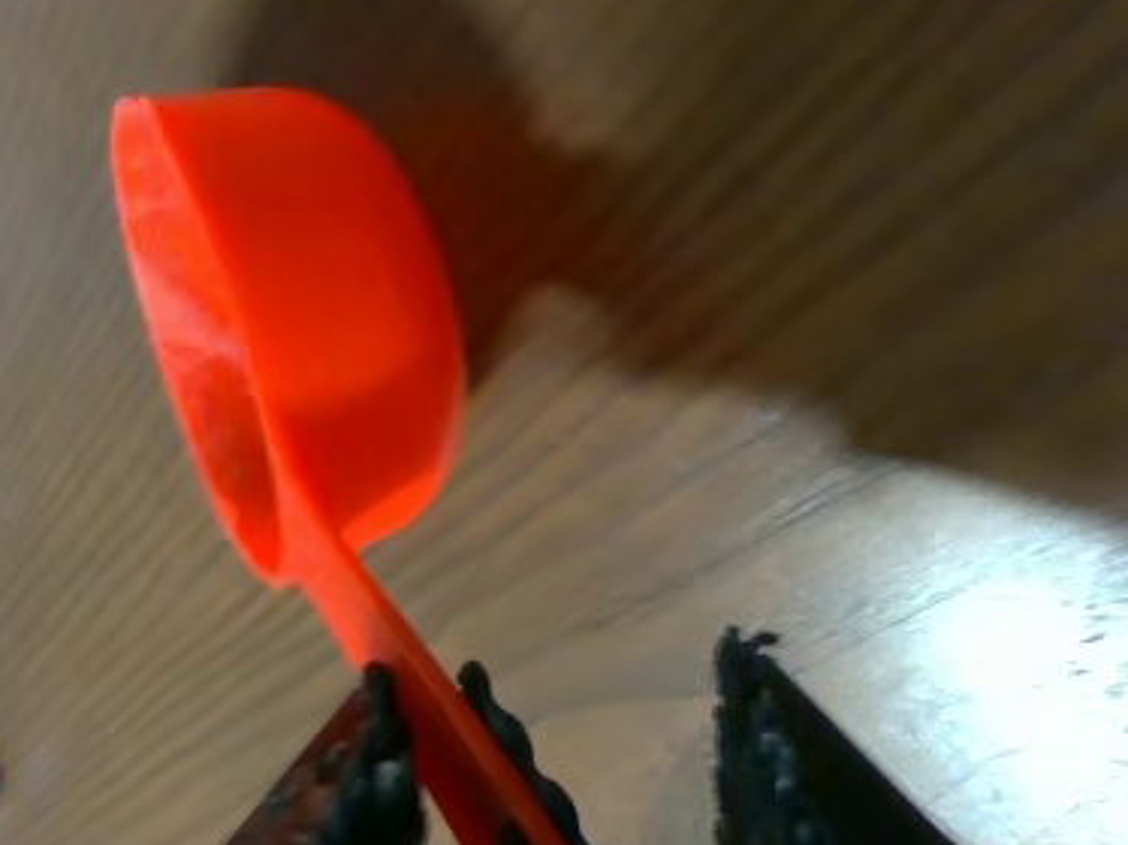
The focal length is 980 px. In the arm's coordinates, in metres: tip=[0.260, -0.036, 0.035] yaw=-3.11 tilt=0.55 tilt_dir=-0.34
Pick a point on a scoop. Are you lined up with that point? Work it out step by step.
Scoop: at (291, 282)
Going straight down, the gripper lands at: (723, 574)
Error right in the picture: about -0.044 m
Error up in the picture: about 0.041 m
Picture right, in the arm's axes = (cos(yaw), sin(yaw)) = (cos(-3.11), sin(-3.11)) = (-1.000, -0.032)
Picture up, in the arm's axes = (-sin(yaw), cos(yaw)) = (0.032, -1.000)
Move = error right * picture right + error up * picture up = -0.044 * (-1.000, -0.032) + 0.041 * (0.032, -1.000) = (0.045, -0.040) m
New position = tip + move = (0.260, -0.036) + (0.045, -0.040) = (0.305, -0.076) m
Length of the move = sqrt(0.045^2 + (-0.040)^2) = 0.060 m
Lined up (within 0.02 m)? 0.060 >= 0.02, so no
